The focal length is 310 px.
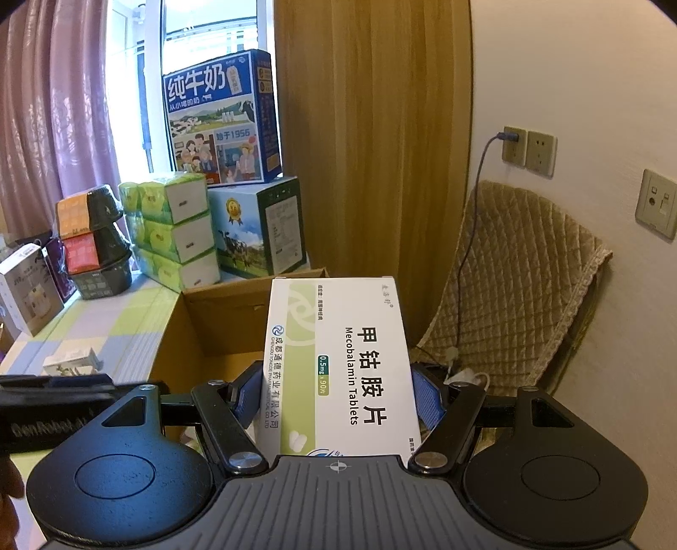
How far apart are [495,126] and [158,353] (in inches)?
32.24

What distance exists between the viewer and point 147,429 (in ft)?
0.199

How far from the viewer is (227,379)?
44.2 cm

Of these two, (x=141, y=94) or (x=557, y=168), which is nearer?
(x=557, y=168)

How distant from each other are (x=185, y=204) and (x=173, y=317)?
0.908ft

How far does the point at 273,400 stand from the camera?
0.400 feet

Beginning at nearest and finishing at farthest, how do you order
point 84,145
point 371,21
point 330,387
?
point 330,387 → point 371,21 → point 84,145

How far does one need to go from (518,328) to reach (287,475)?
2.145 ft

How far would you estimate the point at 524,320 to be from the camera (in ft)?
1.842

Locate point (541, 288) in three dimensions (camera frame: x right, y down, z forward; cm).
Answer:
(38.8, -1.1, 51.6)

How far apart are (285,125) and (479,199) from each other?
48.4cm

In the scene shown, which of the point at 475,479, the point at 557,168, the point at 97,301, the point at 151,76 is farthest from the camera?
the point at 151,76

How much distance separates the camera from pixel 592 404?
1.481 ft

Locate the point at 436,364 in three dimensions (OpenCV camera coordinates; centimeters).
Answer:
(27.8, 19.6, 84.3)

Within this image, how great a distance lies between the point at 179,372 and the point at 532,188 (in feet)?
2.400

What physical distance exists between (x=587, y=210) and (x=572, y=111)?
0.193m

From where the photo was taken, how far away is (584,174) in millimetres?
418

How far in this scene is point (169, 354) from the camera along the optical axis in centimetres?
33.8

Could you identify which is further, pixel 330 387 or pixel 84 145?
pixel 84 145

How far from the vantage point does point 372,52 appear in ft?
1.904

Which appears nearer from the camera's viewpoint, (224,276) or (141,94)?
(224,276)

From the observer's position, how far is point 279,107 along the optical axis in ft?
2.024

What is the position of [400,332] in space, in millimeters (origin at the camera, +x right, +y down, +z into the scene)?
(29, 18, 145)
